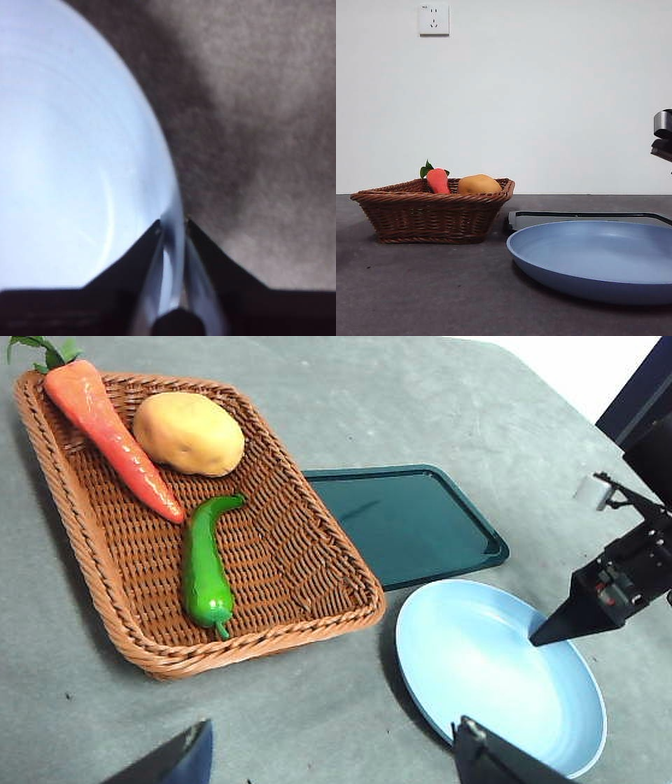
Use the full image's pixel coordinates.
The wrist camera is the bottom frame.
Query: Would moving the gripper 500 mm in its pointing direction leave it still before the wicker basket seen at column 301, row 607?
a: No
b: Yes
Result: a
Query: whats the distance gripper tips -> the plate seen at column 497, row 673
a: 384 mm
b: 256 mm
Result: a
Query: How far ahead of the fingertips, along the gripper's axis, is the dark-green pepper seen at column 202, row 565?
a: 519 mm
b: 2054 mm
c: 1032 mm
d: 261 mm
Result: d
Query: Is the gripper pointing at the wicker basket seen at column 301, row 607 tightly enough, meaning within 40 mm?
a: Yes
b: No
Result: b
